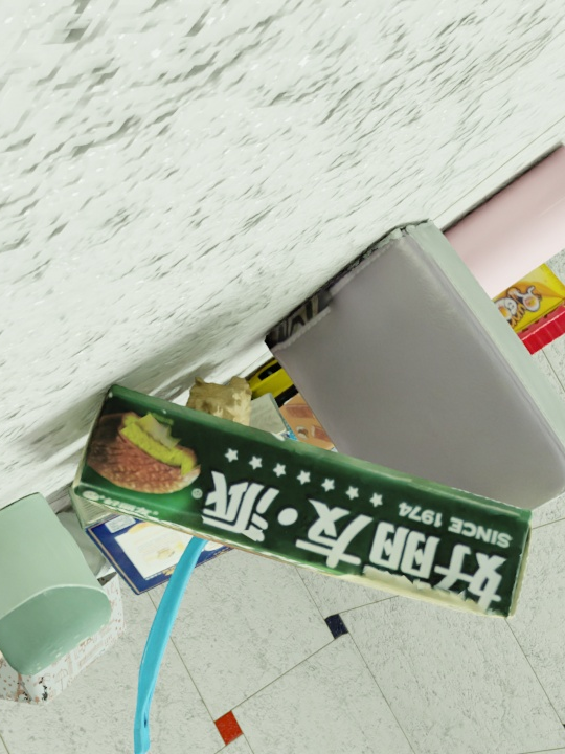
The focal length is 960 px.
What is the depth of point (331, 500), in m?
0.52
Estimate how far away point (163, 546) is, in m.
0.81
